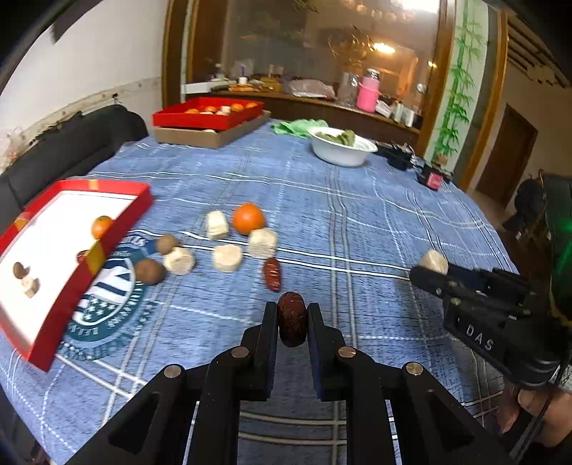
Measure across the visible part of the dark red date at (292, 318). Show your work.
True size ≈ 3.1 cm
Endpoints: (291, 291), (294, 347)
Size in pixels = √((294 - 291)² + (347 - 291)²) = 56 px
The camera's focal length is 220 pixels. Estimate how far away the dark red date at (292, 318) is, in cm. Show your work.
Depth = focal length · true size / size in pixels = 220 · 3.1 / 56 = 12.2 cm
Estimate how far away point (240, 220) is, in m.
0.213
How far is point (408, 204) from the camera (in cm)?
33.8
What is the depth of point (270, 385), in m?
0.070
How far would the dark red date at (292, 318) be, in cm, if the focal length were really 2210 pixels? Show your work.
Depth = focal length · true size / size in pixels = 2210 · 3.1 / 56 = 122.3 cm
